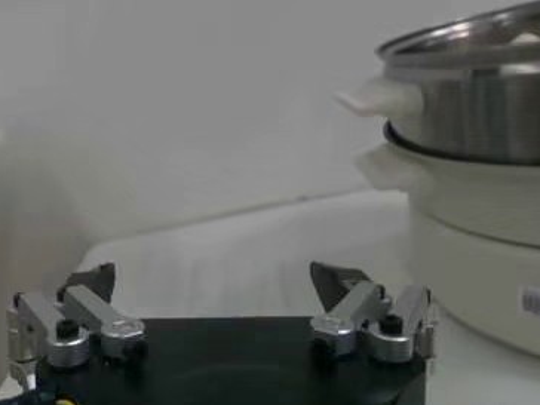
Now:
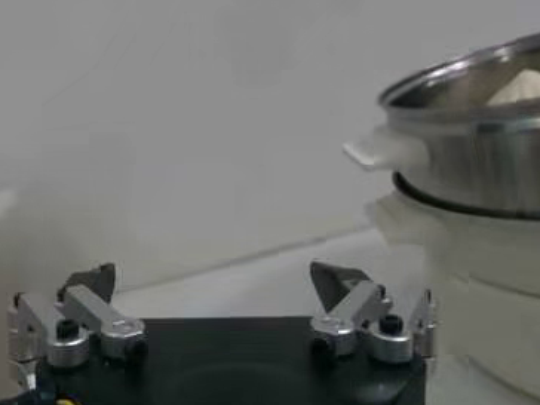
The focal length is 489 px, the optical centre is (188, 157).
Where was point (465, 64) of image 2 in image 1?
[466, 26]
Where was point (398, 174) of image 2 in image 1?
[389, 126]
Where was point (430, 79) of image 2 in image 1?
[431, 38]
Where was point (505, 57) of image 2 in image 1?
[505, 21]
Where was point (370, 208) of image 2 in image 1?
[359, 159]
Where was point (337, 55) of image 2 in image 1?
[338, 14]
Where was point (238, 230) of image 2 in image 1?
[225, 184]
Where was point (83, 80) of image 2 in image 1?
[80, 22]
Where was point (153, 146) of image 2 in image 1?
[146, 94]
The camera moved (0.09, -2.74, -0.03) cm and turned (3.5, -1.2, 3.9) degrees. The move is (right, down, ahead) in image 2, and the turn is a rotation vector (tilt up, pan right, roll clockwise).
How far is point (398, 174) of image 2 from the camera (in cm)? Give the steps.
Same point in image 1: (389, 126)
Lens distortion: small
With the camera's turn undone = (389, 126) rotated by (-3.5, 1.2, -3.9) degrees = (399, 142)
Disparity in y = 142 - 174 = -32 px
Pixels from centre = 142 - 157 = -15 px
Depth = (focal length × move down - pixels from centre × move ahead) / disparity = (489 × (-2.74) - (-15) × (-0.03)) / (-32) = (-1339.86 - 0.45) / (-32) = -1340.31 / (-32) = 41.9 cm
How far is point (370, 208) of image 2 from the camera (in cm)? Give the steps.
Same point in image 1: (359, 159)
Lens distortion: small
With the camera's turn undone = (359, 159) rotated by (-3.5, 1.2, -3.9) degrees = (372, 177)
Disparity in y = 177 - 208 = -31 px
Pixels from centre = 177 - 157 = 20 px
Depth = (focal length × move down - pixels from centre × move ahead) / disparity = (489 × (-2.74) - 20 × (-0.03)) / (-31) = (-1339.86 - (-0.6)) / (-31) = -1339.26 / (-31) = 43.2 cm
